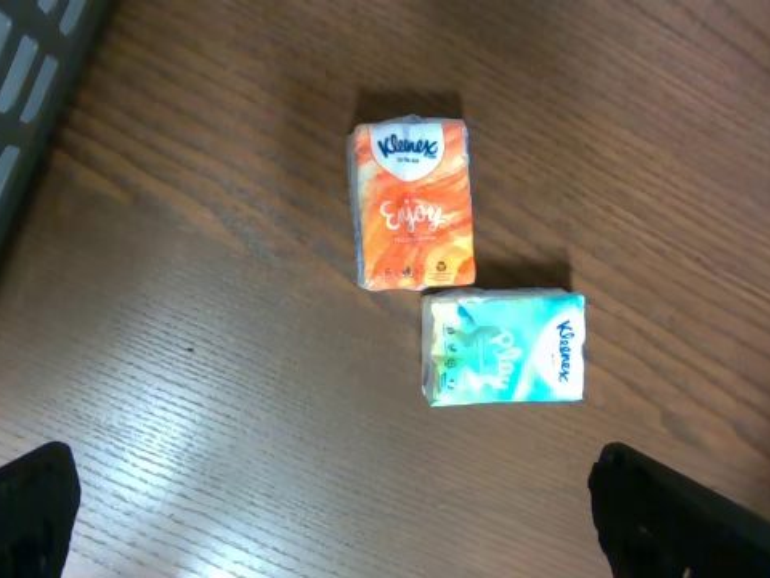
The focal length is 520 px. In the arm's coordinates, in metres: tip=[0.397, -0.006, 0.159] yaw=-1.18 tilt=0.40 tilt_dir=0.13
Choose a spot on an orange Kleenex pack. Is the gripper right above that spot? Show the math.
Orange Kleenex pack: at (409, 151)
Spot straight below the gripper: (291, 335)
Offset right in the image ≈ 0.052 m
Offset up in the image ≈ 0.086 m
Image right, in the arm's axes = (cos(yaw), sin(yaw)) = (cos(-1.18), sin(-1.18)) = (0.381, -0.925)
Image up, in the arm's axes = (-sin(yaw), cos(yaw)) = (0.925, 0.381)
Move = offset right × image right + offset up × image up = 0.052 × (0.381, -0.925) + 0.086 × (0.925, 0.381) = (0.099, -0.015) m
Goal = tip + move = (0.397, -0.006) + (0.099, -0.015) = (0.496, -0.021) m
Distance to move = √(0.099² + (-0.015)²) = 0.100 m
Lined up (within 0.02 m)? 0.100 ≥ 0.02, so no
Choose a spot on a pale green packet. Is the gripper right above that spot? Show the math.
Pale green packet: at (502, 336)
Spot straight below the gripper: (291, 335)
Offset right in the image ≈ 0.095 m
Offset up in the image ≈ 0.004 m
Image right, in the arm's axes = (cos(yaw), sin(yaw)) = (cos(-1.18), sin(-1.18)) = (0.381, -0.925)
Image up, in the arm's axes = (-sin(yaw), cos(yaw)) = (0.925, 0.381)
Move = offset right × image right + offset up × image up = 0.095 × (0.381, -0.925) + 0.004 × (0.925, 0.381) = (0.040, -0.086) m
Goal = tip + move = (0.397, -0.006) + (0.040, -0.086) = (0.437, -0.092) m
Distance to move = √(0.040² + (-0.086)²) = 0.095 m
Lined up (within 0.02 m)? 0.095 ≥ 0.02, so no
